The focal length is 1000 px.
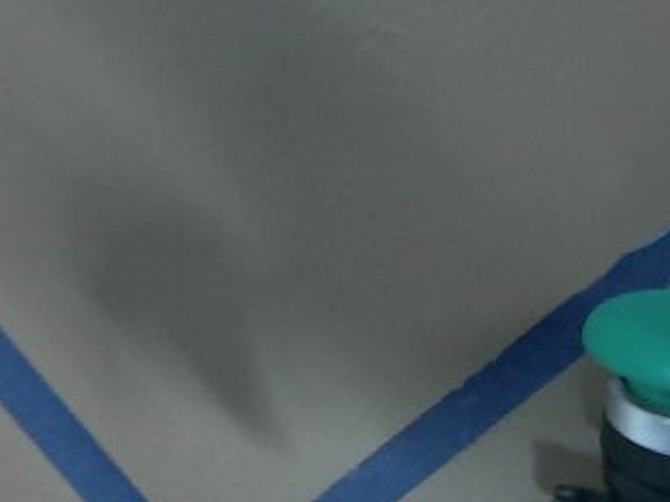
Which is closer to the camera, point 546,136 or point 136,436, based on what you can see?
point 546,136

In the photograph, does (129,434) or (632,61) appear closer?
(632,61)

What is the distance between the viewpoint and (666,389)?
0.150m

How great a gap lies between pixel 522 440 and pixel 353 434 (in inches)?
1.29

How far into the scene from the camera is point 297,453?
0.200 meters

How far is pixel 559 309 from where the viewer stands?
186 mm

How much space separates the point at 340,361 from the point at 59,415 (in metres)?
0.057

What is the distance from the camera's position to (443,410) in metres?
0.193

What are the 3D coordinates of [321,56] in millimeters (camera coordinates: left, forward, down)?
(3, 186, -36)

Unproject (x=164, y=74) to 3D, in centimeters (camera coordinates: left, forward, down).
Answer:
(3.2, 19.3, -3.4)

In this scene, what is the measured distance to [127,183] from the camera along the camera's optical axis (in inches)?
7.78

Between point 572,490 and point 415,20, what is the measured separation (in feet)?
0.301

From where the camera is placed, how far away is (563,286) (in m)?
0.185

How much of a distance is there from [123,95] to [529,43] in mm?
78

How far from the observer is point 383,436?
196 millimetres

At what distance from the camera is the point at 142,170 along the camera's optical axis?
0.645 feet

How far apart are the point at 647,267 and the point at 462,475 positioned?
0.176 feet

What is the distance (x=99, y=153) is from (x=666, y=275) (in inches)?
4.34

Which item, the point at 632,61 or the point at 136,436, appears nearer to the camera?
the point at 632,61

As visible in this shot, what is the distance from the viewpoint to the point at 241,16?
0.617ft

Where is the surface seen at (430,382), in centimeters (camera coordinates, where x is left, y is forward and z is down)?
(-1.8, 19.2, 2.5)
